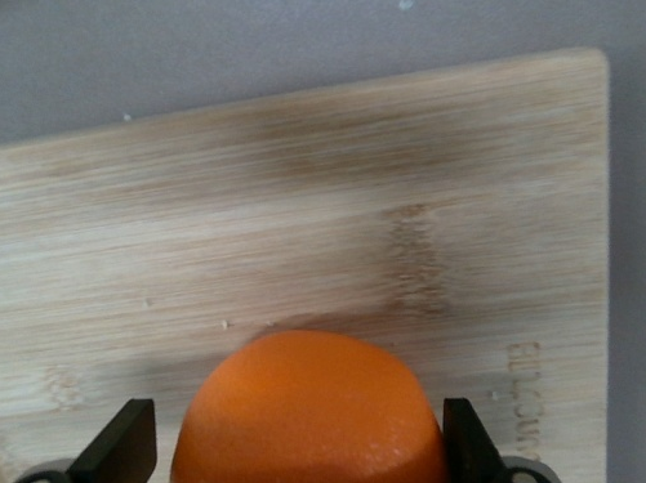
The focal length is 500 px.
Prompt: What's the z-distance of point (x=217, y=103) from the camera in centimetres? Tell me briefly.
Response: 14.7 centimeters, roughly.

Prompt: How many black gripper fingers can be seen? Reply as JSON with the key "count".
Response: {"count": 2}

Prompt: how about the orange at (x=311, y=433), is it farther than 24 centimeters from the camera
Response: No

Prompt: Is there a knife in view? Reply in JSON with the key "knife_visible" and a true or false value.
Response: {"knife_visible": false}

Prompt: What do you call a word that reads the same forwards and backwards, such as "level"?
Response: A palindrome

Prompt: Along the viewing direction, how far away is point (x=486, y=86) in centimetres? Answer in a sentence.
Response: That's 13.0 centimeters.

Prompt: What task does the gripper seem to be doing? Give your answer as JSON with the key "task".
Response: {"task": "grasping a round orange fruit at a wooden board, either to pick it up or to put it down"}

